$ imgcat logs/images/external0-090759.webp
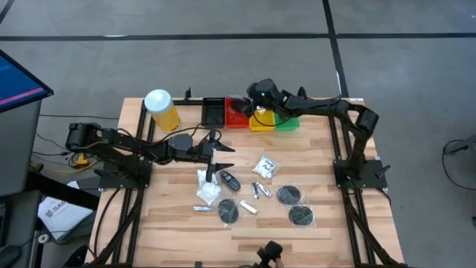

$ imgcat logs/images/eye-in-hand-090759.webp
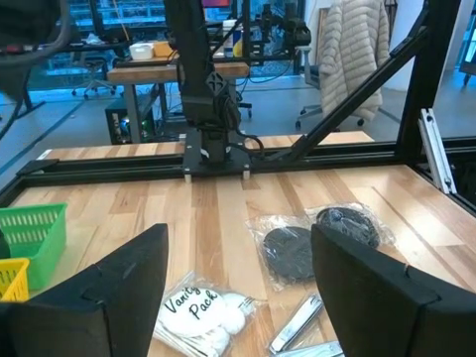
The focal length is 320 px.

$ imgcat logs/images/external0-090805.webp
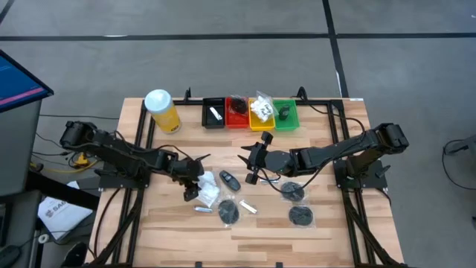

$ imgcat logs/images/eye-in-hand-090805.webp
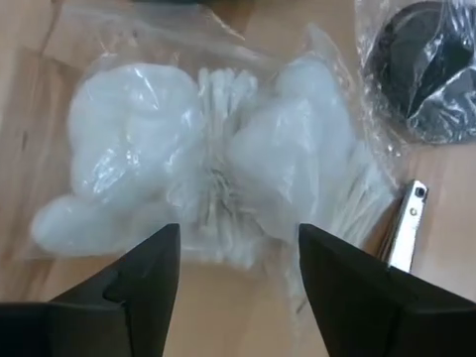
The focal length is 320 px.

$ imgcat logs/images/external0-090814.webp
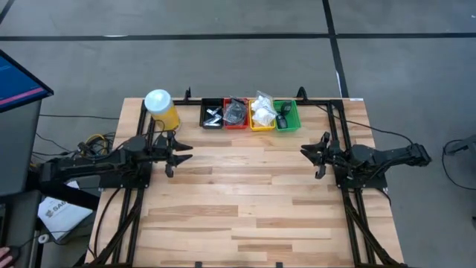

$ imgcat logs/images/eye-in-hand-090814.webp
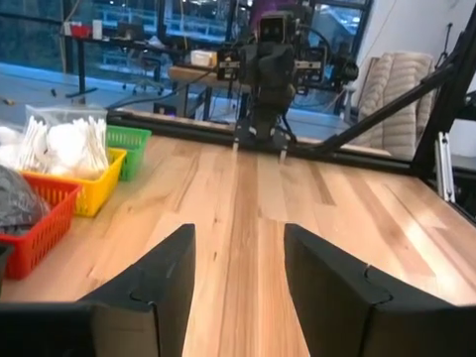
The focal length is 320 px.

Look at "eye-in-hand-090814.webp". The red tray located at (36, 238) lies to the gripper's left.
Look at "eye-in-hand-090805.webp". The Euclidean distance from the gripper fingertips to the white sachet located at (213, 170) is 2.9 centimetres.
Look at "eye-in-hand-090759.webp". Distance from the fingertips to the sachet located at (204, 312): 22.3 centimetres.
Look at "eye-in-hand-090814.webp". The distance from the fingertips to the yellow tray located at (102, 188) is 33.8 centimetres.
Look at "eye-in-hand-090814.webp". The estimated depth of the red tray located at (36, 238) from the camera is 29.4 centimetres.
